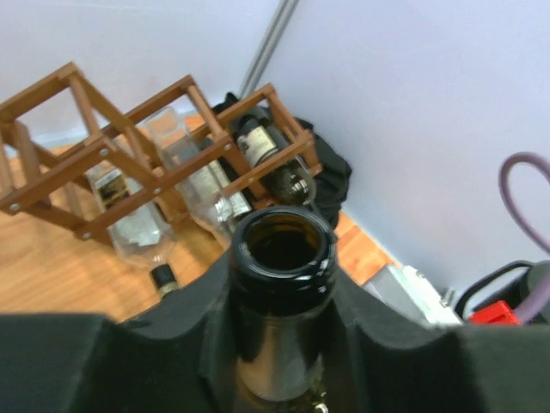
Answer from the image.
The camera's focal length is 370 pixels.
between the point at column 206, row 259 and the point at column 400, row 67 which is further from camera -> the point at column 400, row 67
What's the depth to the point at column 501, row 51? -> approximately 26.4 inches
How far into the scene is the point at column 140, row 143, counting from the camera? -> approximately 21.2 inches
Is the distance from the camera to the point at column 236, row 88 smaller than the distance from the camera to the point at column 515, row 311? -> no
From the camera, how far is the point at column 367, row 378? -> approximately 2.4 inches
